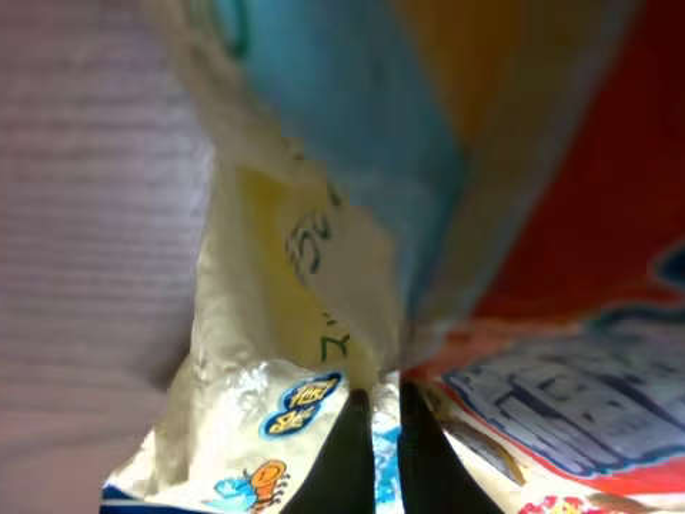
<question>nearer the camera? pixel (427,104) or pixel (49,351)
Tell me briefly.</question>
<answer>That would be pixel (427,104).</answer>
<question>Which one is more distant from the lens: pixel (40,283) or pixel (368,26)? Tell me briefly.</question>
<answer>Pixel (40,283), it's more distant.</answer>
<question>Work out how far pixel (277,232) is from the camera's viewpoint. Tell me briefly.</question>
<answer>8.9 centimetres.</answer>
